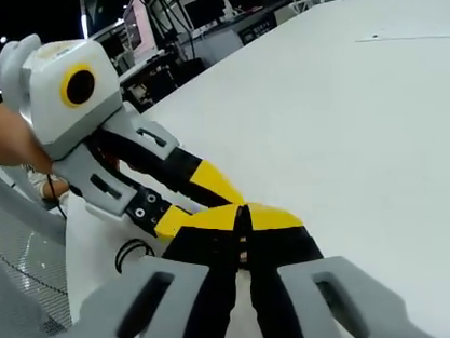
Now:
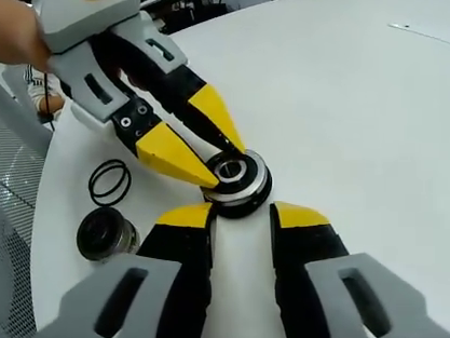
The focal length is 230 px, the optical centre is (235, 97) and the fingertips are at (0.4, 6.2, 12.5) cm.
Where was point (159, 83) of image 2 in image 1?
[158, 169]
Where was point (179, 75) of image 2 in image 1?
[175, 158]
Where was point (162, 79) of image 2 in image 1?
[160, 165]
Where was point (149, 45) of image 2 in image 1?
[140, 135]
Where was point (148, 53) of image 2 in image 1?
[141, 143]
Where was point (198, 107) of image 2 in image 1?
[200, 184]
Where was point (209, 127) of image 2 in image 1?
[215, 198]
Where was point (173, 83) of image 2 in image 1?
[171, 168]
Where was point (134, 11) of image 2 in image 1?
[118, 105]
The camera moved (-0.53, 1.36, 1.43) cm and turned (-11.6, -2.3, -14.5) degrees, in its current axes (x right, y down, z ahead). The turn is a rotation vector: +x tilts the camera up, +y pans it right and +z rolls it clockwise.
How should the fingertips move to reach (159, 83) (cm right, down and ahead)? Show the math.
Match in image 1: (158, 169)
Lens distortion: too large to triangulate
Depth by eye: about 14.2 cm
Right of the camera: about -4.9 cm
Down from the camera: about -0.9 cm
From the fingertips = (right, down, depth) - fingertips = (-4.9, -0.9, 14.2) - (0.4, 6.2, 12.5) = (-5.3, -7.1, 1.7) cm
If I closed now, would that point be between the fingertips? no
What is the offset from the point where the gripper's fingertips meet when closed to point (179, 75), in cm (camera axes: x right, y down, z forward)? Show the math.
Match in image 1: (175, 158)
Lens distortion: too large to triangulate
Depth by eye: about 14.4 cm
Right of the camera = (x - centre x) * depth / focal length = (179 - 235) * 14.4 / 230 = -3.5 cm
Down from the camera = (y - centre y) * depth / focal length = (75 - 97) * 14.4 / 230 = -1.4 cm
From the fingertips = (right, down, depth) - fingertips = (-3.5, -1.4, 14.4) - (0.4, 6.2, 12.5) = (-3.9, -7.6, 1.9) cm
If I closed now, would that point be between the fingertips? no
